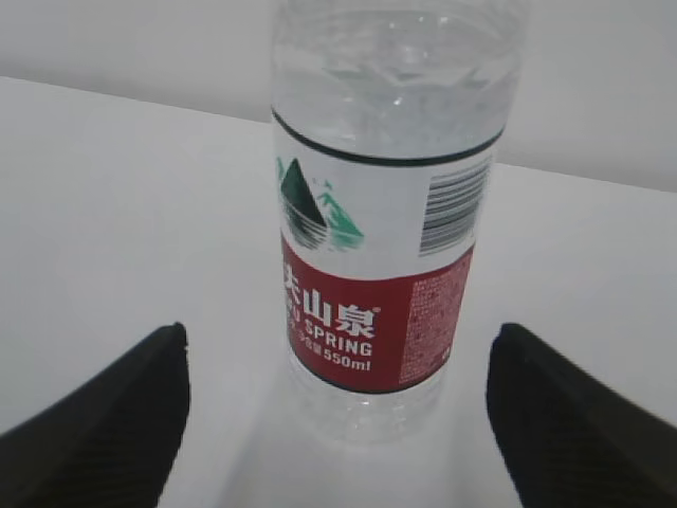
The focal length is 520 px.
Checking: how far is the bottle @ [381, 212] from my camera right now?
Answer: ~5.1 in
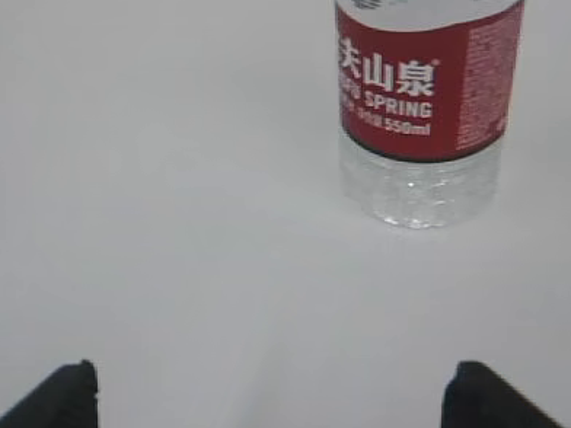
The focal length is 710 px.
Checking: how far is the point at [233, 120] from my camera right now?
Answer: ~13.6 in
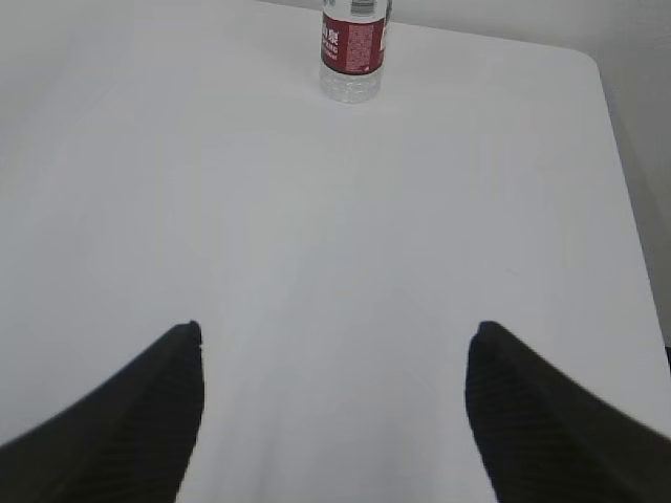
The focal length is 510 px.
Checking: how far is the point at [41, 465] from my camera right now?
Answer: ~2.6 in
